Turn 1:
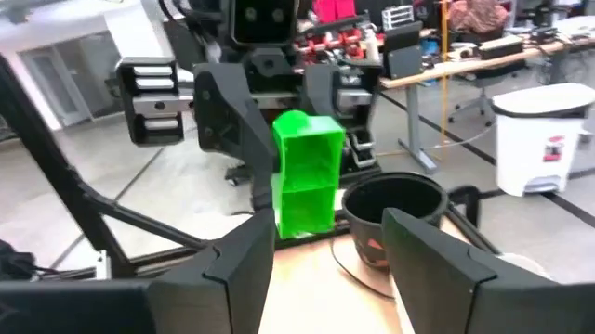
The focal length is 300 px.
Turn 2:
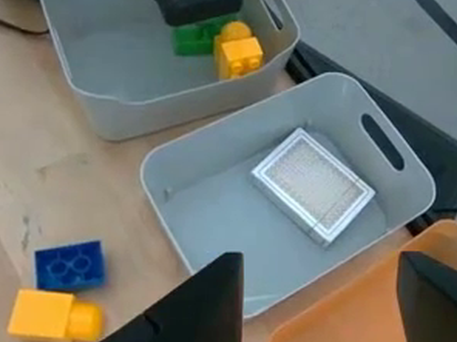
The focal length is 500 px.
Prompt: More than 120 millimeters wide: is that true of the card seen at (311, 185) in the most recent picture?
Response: no

